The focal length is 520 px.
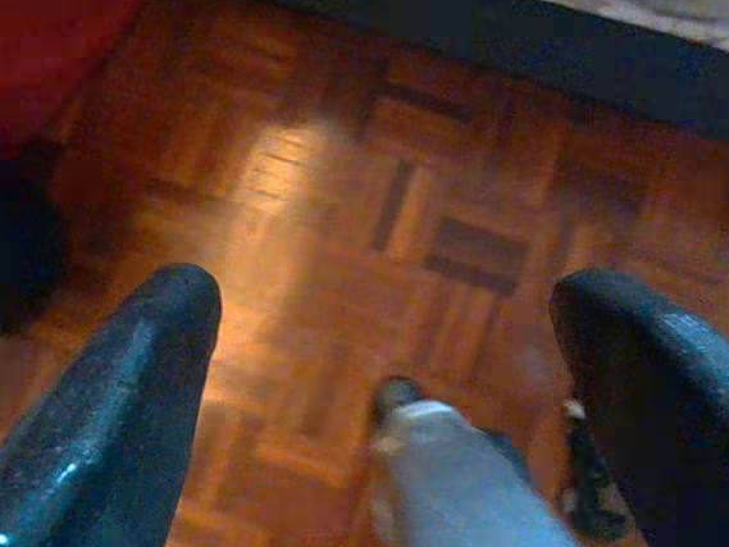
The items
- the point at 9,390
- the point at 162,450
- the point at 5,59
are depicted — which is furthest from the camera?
the point at 9,390

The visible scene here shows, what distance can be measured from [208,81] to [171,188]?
0.497 ft

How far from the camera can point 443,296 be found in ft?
2.20

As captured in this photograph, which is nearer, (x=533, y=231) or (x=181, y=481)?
(x=181, y=481)

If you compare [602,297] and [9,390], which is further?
[9,390]

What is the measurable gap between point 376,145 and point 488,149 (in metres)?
0.15

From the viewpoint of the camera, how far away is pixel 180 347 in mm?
75

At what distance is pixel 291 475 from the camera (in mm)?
652

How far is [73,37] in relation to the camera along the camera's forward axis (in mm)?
601

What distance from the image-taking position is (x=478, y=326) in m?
0.67

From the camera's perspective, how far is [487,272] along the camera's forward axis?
673 millimetres

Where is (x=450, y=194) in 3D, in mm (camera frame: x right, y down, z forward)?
(110, -102, 676)

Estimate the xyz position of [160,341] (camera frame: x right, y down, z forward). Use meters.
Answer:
(-0.028, 0.009, 0.070)

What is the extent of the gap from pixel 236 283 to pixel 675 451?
63.3 centimetres

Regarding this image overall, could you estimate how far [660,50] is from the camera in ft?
1.70

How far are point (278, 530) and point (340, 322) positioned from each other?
0.881ft

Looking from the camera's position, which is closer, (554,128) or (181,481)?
(181,481)

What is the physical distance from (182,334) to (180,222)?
0.64 m

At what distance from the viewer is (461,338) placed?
26.28 inches

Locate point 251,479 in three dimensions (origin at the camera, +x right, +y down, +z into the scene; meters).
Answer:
(-0.142, 0.258, 0.651)

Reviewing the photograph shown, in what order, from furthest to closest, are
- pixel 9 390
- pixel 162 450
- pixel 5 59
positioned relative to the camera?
pixel 9 390 → pixel 5 59 → pixel 162 450

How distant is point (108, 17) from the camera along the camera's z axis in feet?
2.05

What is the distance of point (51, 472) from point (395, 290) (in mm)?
622
